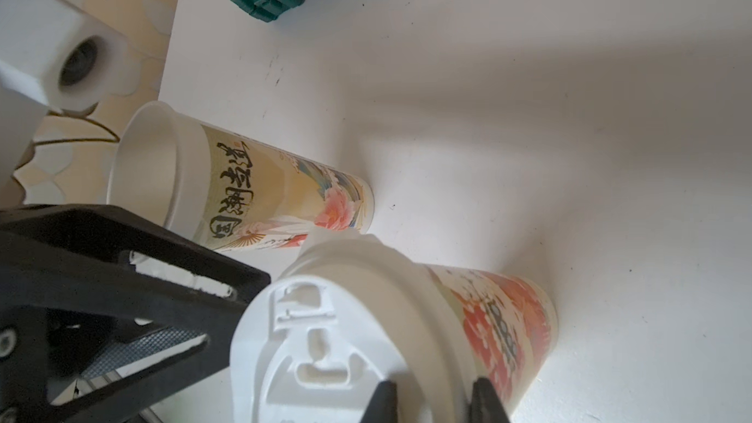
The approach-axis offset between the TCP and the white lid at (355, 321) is 1.8 cm.
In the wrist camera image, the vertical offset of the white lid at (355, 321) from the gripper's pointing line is 0.9 cm up.
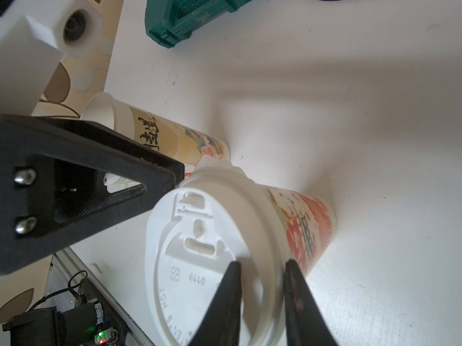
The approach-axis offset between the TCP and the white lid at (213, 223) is 1.9 cm.
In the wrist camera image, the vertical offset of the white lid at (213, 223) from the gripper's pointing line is 0.9 cm up.
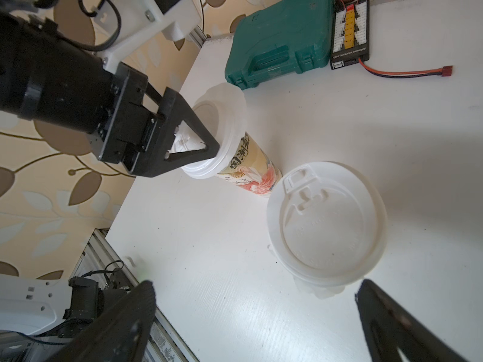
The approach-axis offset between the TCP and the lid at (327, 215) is 5.9 cm.
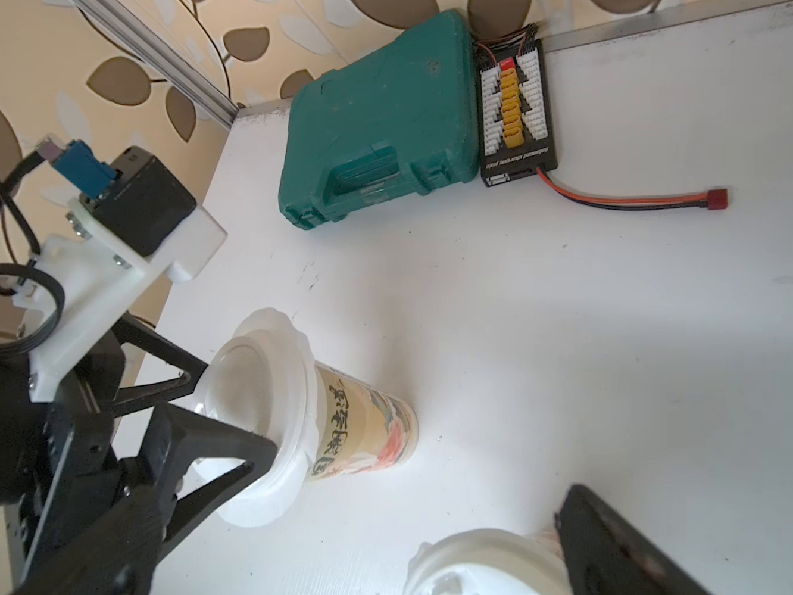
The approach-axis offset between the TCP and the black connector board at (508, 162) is 33.4 cm.
